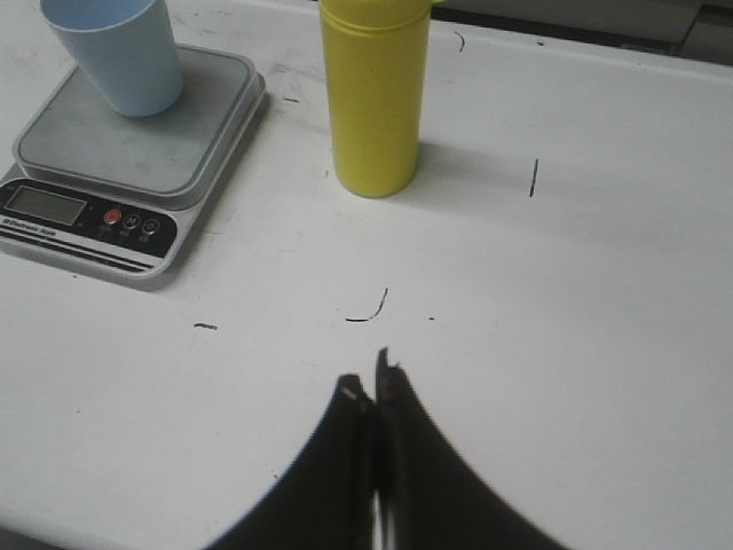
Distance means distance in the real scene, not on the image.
- Any idea how far point [31, 248] is from point [304, 264]? Round it.
- around 18cm
- Is the scale at [127, 150] at less than 50cm from the camera? (Y/N)
Answer "N/A" if you can't see it.
- Y
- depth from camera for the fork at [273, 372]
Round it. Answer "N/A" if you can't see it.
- N/A
- what depth is the cup at [120, 52] at
Round it. Answer "N/A" if you can't see it.
- around 35cm
